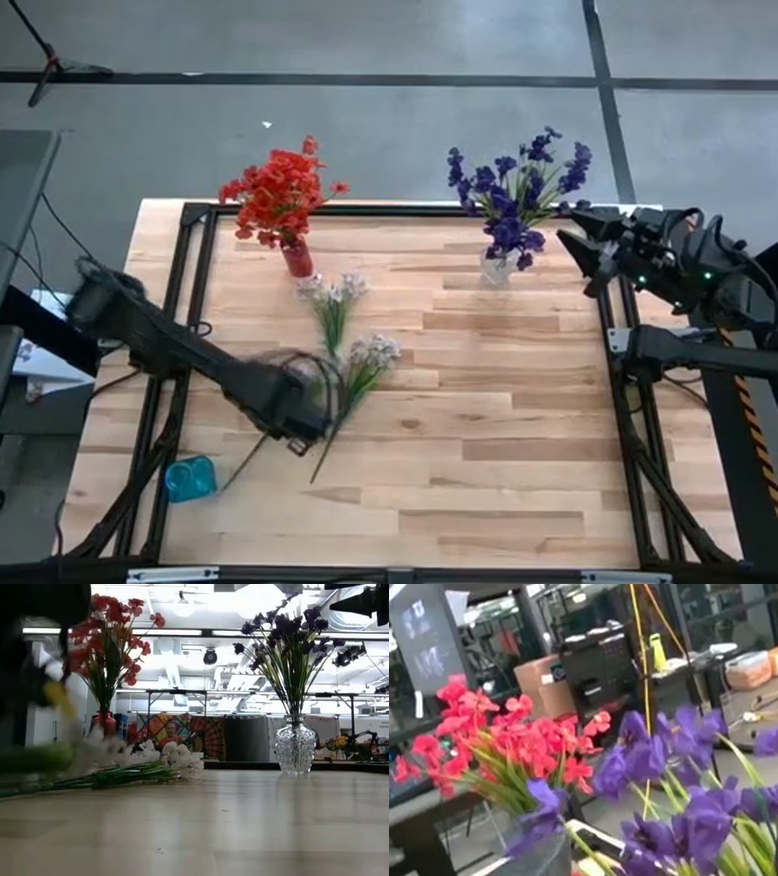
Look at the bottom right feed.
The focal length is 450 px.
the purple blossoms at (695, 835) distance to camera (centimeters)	20
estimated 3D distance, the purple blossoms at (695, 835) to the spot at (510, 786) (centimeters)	36
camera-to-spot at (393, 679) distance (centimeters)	343
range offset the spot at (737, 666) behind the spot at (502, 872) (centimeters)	491
